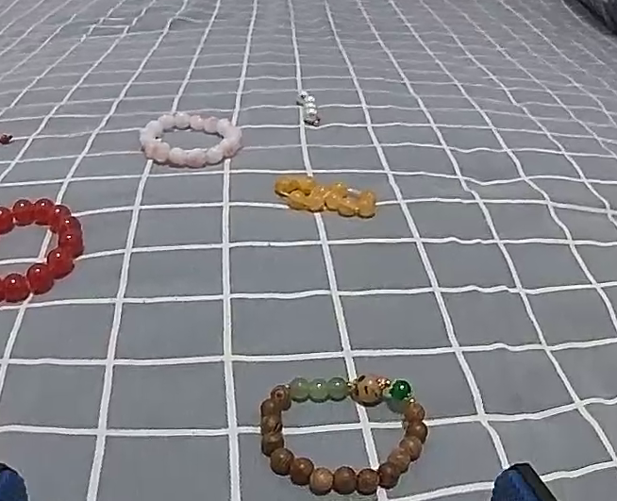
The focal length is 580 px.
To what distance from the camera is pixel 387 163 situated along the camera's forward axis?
14.75 inches

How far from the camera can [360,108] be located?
0.455m

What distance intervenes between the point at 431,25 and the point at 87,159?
519mm

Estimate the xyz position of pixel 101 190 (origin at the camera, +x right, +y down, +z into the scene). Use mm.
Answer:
(-123, -38, 331)

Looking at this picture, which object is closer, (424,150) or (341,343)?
(341,343)

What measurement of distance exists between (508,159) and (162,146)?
23.7 centimetres

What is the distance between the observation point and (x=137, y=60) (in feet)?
1.796

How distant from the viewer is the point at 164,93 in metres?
0.471

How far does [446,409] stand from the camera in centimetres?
22.1

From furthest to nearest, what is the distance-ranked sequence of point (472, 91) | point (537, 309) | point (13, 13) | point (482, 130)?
point (13, 13)
point (472, 91)
point (482, 130)
point (537, 309)

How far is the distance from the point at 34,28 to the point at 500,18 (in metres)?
0.652

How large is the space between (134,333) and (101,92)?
1.013ft

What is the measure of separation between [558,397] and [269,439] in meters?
0.125

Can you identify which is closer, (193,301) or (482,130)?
(193,301)

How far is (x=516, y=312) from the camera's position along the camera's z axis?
0.882 ft

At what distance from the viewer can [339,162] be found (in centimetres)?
37.2

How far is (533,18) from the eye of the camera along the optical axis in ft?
2.674

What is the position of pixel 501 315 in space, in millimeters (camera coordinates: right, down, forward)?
(93, 30, 267)

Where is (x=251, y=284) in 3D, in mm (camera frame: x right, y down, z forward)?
(-27, 16, 272)

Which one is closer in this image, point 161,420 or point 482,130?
point 161,420

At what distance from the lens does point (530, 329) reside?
10.27 inches

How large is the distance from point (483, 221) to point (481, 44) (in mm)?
427

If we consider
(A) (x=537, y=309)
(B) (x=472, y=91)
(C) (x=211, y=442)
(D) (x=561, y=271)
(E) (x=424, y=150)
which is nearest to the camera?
(C) (x=211, y=442)
